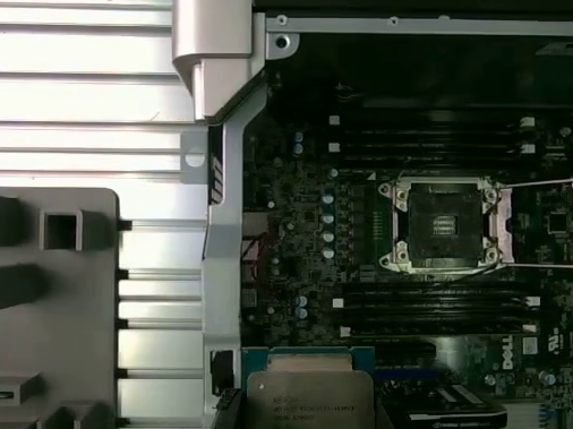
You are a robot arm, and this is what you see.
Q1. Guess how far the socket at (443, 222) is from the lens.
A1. 35 cm

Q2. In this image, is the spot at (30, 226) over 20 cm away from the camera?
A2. yes

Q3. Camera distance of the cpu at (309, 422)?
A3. 15 cm

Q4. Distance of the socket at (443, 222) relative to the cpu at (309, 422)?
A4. 24 cm

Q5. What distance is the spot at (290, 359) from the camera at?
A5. 16 cm

